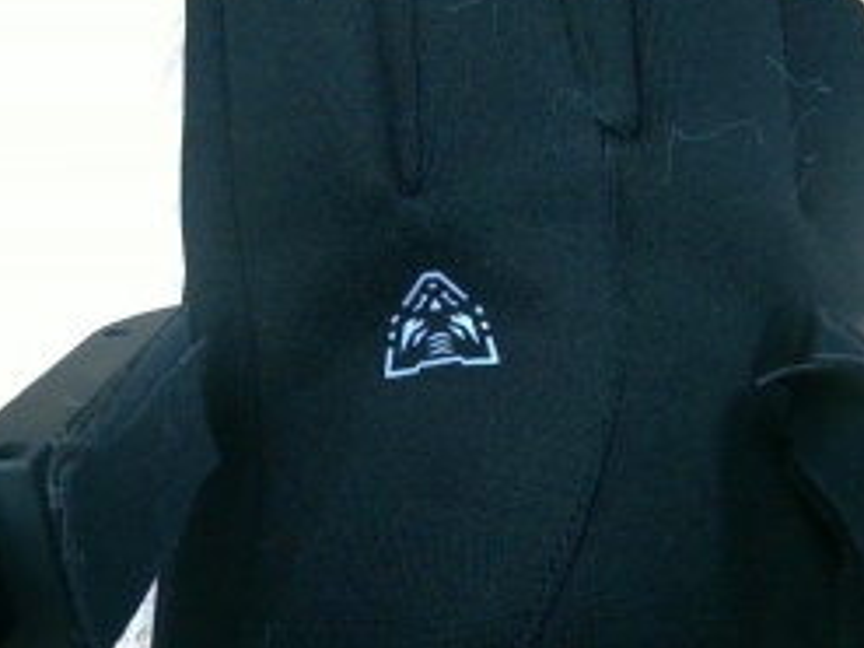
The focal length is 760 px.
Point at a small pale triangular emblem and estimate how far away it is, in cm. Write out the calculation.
Position in the image: (438, 327)
Edges: (390, 327), (483, 314)
Apparent size = sqrt((483 - 390)^2 + (327 - 314)^2) = 94 px
Actual size: about 1.3 cm
Distance = focal length * actual size / apparent size = 760 * 1.3 / 94 = 10.5 cm
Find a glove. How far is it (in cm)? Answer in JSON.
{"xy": [473, 387], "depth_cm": 10.2}
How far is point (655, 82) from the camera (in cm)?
11.9
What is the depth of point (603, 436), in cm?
9.9
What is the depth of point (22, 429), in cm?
6.9
